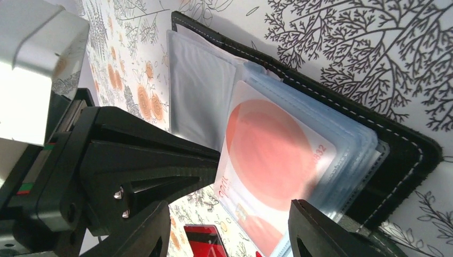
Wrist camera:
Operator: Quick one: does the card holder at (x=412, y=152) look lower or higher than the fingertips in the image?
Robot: Higher.
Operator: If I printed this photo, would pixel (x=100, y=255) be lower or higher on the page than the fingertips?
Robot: Lower.
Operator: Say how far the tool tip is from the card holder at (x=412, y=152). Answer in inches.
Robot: Approximately 2.6in.
